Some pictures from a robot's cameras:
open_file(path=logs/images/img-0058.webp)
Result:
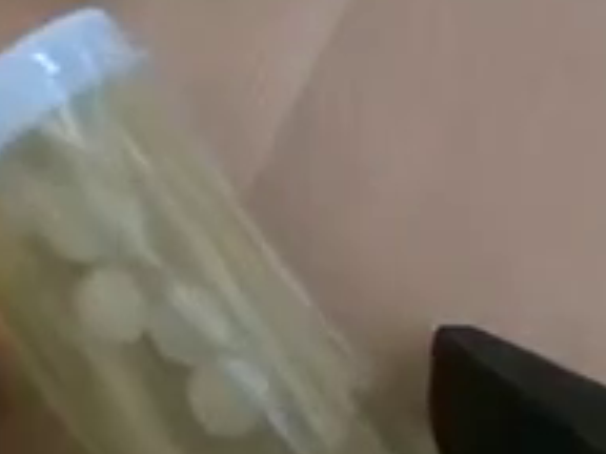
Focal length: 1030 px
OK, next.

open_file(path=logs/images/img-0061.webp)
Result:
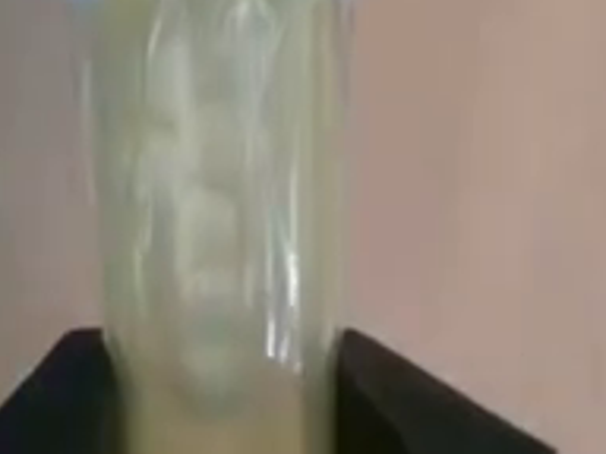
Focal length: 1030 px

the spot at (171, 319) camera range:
99 mm.
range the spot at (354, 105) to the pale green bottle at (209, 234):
121 mm.
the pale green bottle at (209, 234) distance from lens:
99 mm.
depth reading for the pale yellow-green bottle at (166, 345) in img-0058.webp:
94 mm.
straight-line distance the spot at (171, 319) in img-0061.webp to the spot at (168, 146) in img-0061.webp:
17 mm.
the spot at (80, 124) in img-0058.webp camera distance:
89 mm.
